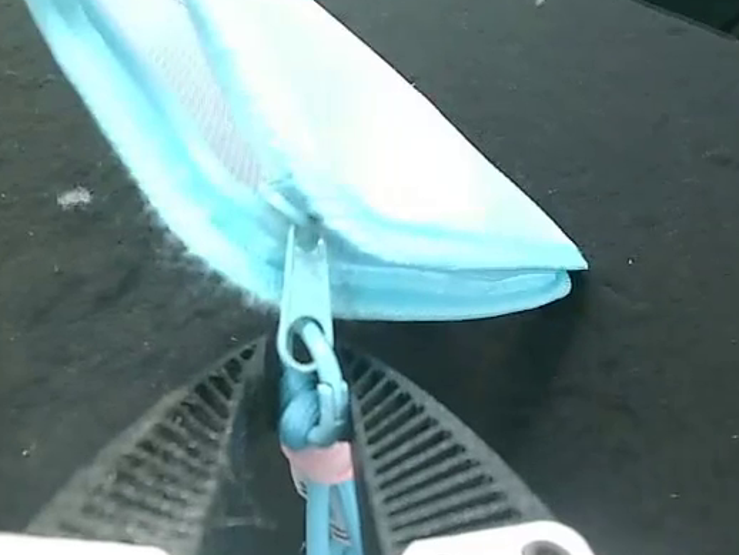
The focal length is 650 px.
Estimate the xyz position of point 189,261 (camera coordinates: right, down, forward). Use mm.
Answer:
(-70, -6, 247)

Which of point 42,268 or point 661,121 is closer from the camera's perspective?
point 42,268

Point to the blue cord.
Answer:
(318, 538)

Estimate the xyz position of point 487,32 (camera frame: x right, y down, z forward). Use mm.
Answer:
(67, -140, 367)

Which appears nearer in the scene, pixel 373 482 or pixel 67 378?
pixel 373 482

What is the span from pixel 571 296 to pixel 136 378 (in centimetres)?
16.1

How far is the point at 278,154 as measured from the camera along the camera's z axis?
12.4 cm

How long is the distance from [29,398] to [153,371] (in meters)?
0.039

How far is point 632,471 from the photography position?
0.689 ft

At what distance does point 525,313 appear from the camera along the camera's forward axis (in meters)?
0.245

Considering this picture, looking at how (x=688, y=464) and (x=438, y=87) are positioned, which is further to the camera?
(x=438, y=87)

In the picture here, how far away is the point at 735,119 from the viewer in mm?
329

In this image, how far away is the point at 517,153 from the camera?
302mm

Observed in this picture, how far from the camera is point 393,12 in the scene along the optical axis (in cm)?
37.7

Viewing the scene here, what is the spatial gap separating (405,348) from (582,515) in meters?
0.074

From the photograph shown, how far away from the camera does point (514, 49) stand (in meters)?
0.358

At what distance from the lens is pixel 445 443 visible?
99 mm

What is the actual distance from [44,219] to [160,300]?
0.218 feet
